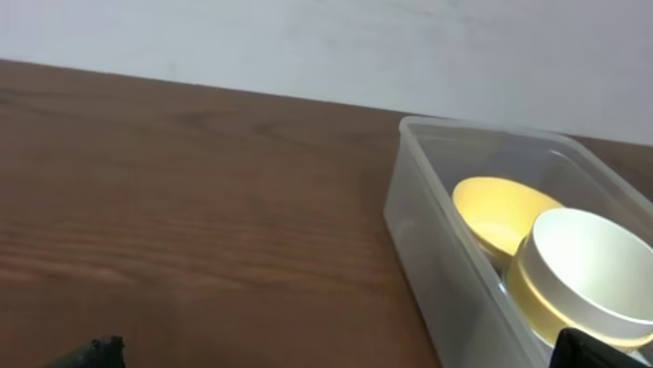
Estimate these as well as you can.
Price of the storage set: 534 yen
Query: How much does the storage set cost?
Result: The storage set costs 534 yen.
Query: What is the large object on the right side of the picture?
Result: A clear plastic bin
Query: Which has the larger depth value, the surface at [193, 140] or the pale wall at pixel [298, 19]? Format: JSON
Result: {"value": "pale wall at pixel [298, 19]"}
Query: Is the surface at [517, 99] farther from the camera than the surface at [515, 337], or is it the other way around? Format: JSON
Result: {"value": "surface at [517, 99]"}
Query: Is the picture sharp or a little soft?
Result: A little soft
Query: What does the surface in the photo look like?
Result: Dark brown wood grain
